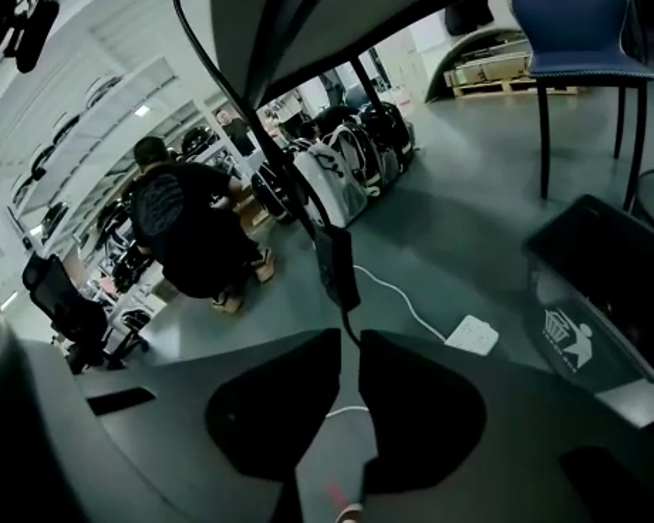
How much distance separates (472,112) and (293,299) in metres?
1.769

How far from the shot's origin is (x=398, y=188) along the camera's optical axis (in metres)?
1.025

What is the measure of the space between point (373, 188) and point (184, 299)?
173.1 cm

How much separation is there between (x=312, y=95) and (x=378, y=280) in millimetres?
5812

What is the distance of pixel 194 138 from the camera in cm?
137.7

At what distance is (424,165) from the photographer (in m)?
1.043

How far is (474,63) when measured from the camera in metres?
1.111

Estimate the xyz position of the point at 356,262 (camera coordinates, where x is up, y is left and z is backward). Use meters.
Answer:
(-0.004, -0.116, -0.854)

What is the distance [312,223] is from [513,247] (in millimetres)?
803

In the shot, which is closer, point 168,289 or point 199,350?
point 199,350

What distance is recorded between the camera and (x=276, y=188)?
1.316 m

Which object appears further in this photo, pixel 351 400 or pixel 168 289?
pixel 168 289

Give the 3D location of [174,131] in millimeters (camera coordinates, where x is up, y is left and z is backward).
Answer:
(1173, 1510, -1618)

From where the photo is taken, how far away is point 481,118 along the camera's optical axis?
3.386 ft

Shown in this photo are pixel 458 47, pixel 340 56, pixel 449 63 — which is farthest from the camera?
pixel 449 63

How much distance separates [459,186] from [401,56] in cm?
289.9

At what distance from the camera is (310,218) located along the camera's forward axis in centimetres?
106.4

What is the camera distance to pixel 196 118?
5.421ft

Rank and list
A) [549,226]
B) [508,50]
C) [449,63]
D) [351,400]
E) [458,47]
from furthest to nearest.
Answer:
[449,63]
[458,47]
[508,50]
[351,400]
[549,226]

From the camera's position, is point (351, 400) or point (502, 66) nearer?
point (351, 400)

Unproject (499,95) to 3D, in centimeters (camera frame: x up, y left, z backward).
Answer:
(133.4, -142.5, -111.1)

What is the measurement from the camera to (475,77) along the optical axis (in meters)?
1.196

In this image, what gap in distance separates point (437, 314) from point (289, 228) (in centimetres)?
112.2
